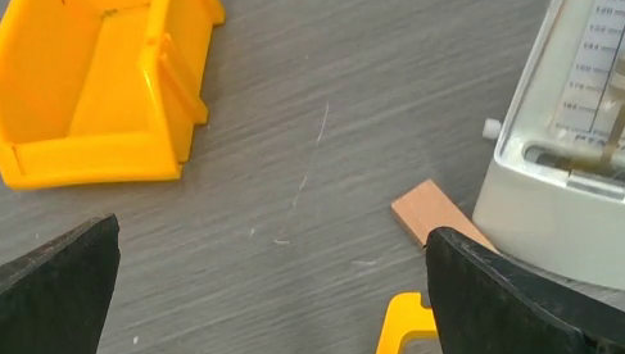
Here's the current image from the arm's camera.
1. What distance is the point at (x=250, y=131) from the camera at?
Roughly 35.1 centimetres from the viewpoint.
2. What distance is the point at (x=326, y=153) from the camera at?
Roughly 33.0 centimetres from the viewpoint.
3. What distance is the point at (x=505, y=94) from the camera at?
Roughly 32.3 centimetres from the viewpoint.
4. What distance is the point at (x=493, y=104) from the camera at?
Roughly 32.2 centimetres from the viewpoint.
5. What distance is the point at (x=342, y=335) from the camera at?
Roughly 27.5 centimetres from the viewpoint.
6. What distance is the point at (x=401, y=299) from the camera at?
Roughly 26.3 centimetres from the viewpoint.
